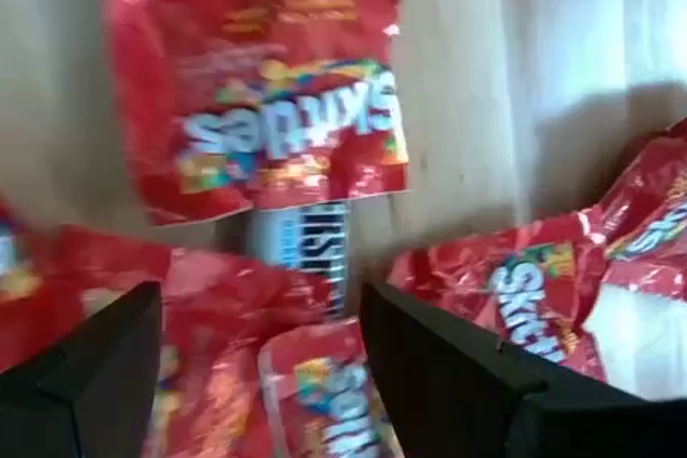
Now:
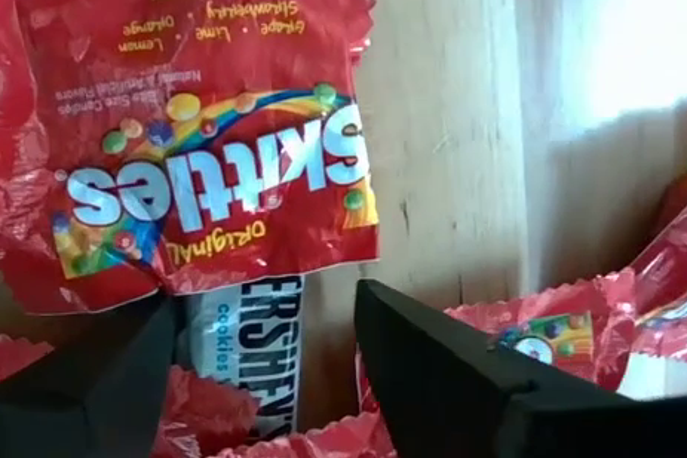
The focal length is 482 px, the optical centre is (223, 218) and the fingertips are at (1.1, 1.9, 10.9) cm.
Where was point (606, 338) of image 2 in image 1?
[583, 264]
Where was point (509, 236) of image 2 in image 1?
[503, 178]
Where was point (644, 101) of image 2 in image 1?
[603, 81]
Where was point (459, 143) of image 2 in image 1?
[463, 106]
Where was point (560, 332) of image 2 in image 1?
[548, 258]
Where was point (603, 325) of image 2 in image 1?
[580, 252]
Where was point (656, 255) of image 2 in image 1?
[618, 195]
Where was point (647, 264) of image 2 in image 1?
[611, 202]
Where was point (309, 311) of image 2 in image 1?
[355, 231]
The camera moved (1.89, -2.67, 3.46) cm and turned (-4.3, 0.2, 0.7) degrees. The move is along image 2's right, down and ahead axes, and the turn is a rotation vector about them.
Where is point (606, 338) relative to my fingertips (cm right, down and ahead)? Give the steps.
In image 1: (583, 264)
Lens distortion: small
Corrected for the turn = (583, 264) rotated by (4.3, -0.2, -0.7) degrees = (579, 223)
Parallax in y = 223 - 338 = -115 px
Pixels from centre = 223 - 218 = 5 px
Depth = (focal length * move down - pixels from centre * move ahead) / parallax = (482 * (-2.67) - 5 * 3.46) / (-115) = (-1286.94 - 17.3) / (-115) = -1304.24 / (-115) = 11.3 cm
Right of the camera: about 9.1 cm
Down from the camera: about 2.9 cm
From the fingertips = (right, down, depth) - fingertips = (9.1, 2.9, 11.3) - (1.1, 1.9, 10.9) = (8.0, 1.0, 0.4) cm
Between the fingers? no
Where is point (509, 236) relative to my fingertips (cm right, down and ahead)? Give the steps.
In image 1: (503, 178)
Lens distortion: small
Corrected for the turn = (503, 178) rotated by (4.3, -0.2, -0.7) degrees = (503, 138)
Parallax in y = 138 - 236 = -98 px
Pixels from centre = 138 - 218 = -80 px
Depth = (focal length * move down - pixels from centre * move ahead) / parallax = (482 * (-2.67) - (-80) * 3.46) / (-98) = (-1286.94 - (-276.8)) / (-98) = -1010.14 / (-98) = 10.3 cm
Right of the camera = (x - centre x) * depth / focal length = (509 - 223) * 10.3 / 482 = 6.1 cm
Down from the camera = (y - centre y) * depth / focal length = (236 - 218) * 10.3 / 482 = 0.4 cm
From the fingertips = (right, down, depth) - fingertips = (6.1, 0.4, 10.3) - (1.1, 1.9, 10.9) = (5.0, -1.5, -0.6) cm
Between the fingers? no
